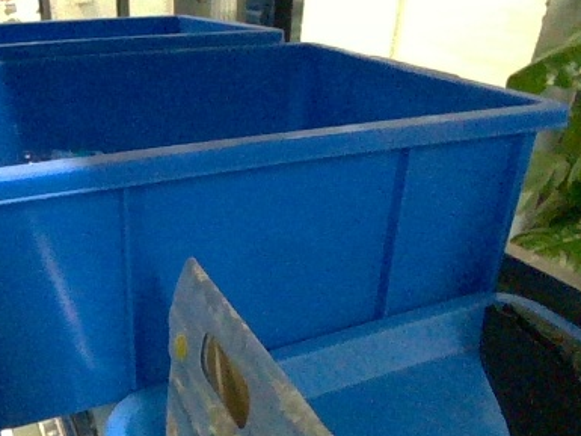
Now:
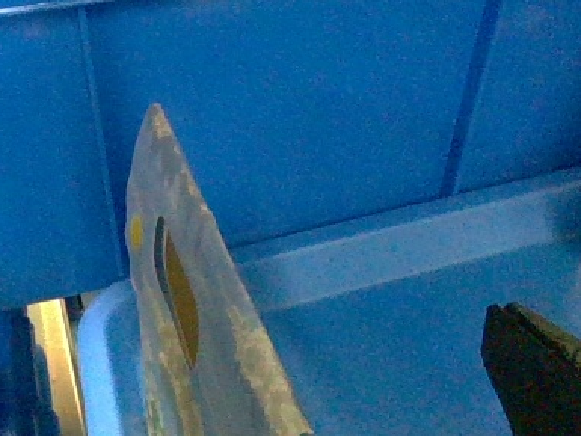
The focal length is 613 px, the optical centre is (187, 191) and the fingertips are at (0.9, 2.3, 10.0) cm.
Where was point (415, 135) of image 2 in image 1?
[353, 273]
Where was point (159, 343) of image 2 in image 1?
[208, 419]
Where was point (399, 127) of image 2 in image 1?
[342, 268]
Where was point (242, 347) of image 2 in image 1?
[285, 402]
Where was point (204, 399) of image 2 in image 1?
out of view
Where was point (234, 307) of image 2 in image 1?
[276, 380]
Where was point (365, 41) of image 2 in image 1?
[317, 207]
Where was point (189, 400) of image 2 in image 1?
out of view
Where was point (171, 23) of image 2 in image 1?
[184, 196]
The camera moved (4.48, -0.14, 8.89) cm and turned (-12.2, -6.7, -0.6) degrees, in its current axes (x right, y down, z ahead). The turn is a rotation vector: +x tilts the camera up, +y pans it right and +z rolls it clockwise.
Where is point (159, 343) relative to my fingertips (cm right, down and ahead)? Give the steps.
Same point in image 1: (208, 419)
Lens distortion: small
Corrected for the turn = (208, 419) rotated by (12.2, 6.7, 0.6) degrees = (276, 281)
Parallax in x = 276 - 159 = 117 px
Pixels from centre = 276 - 187 = 89 px
Depth = (focal length * move right - pixels from centre * move ahead) / parallax = (613 * 4.48 - 89 * 8.89) / 117 = (2746.24 - 791.21) / 117 = 1955.03 / 117 = 16.7 cm
Right of the camera = (x - centre x) * depth / focal length = (159 - 187) * 16.7 / 613 = -0.8 cm
Down from the camera = (y - centre y) * depth / focal length = (343 - 191) * 16.7 / 613 = 4.1 cm
Offset = (right, down, depth) - fingertips = (-0.8, 4.1, 16.7) - (0.9, 2.3, 10.0) = (-1.7, 1.8, 6.7) cm
Would closing now pinch that exact spot? no
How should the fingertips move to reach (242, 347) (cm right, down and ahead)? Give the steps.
Same point in image 1: (285, 402)
Lens distortion: small
Corrected for the turn = (285, 402) rotated by (12.2, 6.7, 0.6) degrees = (352, 269)
Parallax in x = 352 - 242 = 110 px
Pixels from centre = 352 - 187 = 165 px
Depth = (focal length * move right - pixels from centre * move ahead) / parallax = (613 * 4.48 - 165 * 8.89) / 110 = (2746.24 - 1466.85) / 110 = 1279.39 / 110 = 11.6 cm
Right of the camera = (x - centre x) * depth / focal length = (242 - 187) * 11.6 / 613 = 1.0 cm
Down from the camera = (y - centre y) * depth / focal length = (347 - 191) * 11.6 / 613 = 3.0 cm
Offset = (right, down, depth) - fingertips = (1.0, 3.0, 11.6) - (0.9, 2.3, 10.0) = (0.1, 0.7, 1.6) cm
Would closing now pinch that exact spot? maybe
